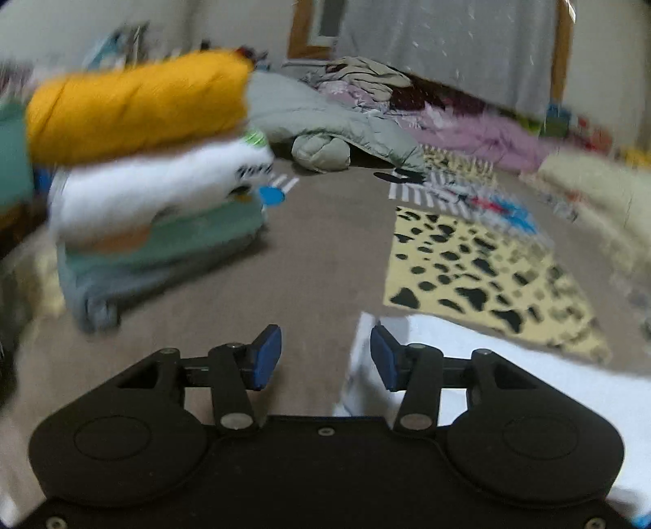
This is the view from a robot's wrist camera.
[request] Is the spot at pixel column 175, row 308 out past 4.3in from the camera? Return a boolean.
[reply] true
[request] Which object has the greater depth, the spot at pixel column 490, row 324 or the spot at pixel column 263, row 151?
[reply] the spot at pixel column 490, row 324
[request] Along the optical axis, what's the offset from the spot at pixel column 230, row 320 to the spot at pixel column 475, row 298? Give it in inches.
[reply] 2.4in
[request] What is the Euclidean distance between the spot at pixel column 490, row 324 and the spot at pixel column 175, row 308? Give it in inches.
[reply] 11.6in
[request] Give me the range from the camera to the spot at pixel column 310, row 258. Give it in inches.
[reply] 12.8in
[request] What's the depth of the spot at pixel column 236, row 270 in this frame? Give it in inches.
[reply] 11.4in
[request] How far is the spot at pixel column 236, row 270 away from the spot at pixel column 310, row 258? Give it in inches.
[reply] 3.2in
